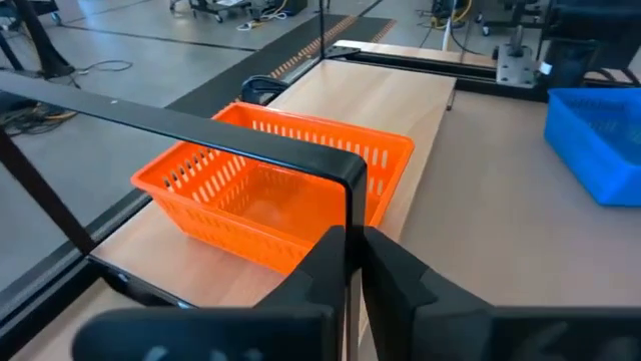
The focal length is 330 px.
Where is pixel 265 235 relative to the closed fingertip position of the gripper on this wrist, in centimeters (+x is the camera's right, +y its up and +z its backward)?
(-4.4, -1.1, -8.3)

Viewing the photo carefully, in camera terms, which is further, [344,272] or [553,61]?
[553,61]

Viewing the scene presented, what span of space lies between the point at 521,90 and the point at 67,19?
5.145 meters

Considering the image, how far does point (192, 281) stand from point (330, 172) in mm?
192

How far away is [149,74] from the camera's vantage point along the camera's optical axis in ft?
8.868

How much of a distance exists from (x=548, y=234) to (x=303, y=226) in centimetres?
21.8

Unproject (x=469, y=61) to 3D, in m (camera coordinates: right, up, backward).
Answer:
(0.253, 0.211, -0.559)

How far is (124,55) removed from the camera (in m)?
3.043

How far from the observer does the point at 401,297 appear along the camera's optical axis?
0.203ft

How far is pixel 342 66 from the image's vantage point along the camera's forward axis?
0.485 metres

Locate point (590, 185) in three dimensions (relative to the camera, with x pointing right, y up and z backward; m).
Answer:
(0.263, -0.001, -0.315)

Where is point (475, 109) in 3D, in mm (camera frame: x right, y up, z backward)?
(214, 104, -455)

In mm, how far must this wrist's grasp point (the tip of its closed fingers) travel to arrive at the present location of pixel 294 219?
163

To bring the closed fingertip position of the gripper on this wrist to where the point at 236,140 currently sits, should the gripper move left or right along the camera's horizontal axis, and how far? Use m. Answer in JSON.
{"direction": "left", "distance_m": 0.032}

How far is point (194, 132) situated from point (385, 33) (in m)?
3.432

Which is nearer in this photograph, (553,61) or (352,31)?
(553,61)

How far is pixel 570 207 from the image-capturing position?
30.9cm

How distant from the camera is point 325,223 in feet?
0.864

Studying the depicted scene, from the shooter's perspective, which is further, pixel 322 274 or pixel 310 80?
pixel 310 80

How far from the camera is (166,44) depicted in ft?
10.655

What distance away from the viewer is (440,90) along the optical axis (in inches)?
16.34

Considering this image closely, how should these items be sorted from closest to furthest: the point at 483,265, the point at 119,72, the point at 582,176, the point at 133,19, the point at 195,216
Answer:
the point at 195,216
the point at 483,265
the point at 582,176
the point at 119,72
the point at 133,19

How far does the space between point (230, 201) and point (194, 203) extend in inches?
2.74

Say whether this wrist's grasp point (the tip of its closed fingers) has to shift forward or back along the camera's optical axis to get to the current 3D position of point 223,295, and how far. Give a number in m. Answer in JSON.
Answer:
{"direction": "forward", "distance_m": 0.107}

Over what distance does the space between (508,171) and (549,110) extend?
9.9cm

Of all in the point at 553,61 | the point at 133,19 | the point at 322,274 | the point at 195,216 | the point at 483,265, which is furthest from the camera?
the point at 133,19

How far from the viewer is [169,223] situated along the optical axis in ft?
0.858
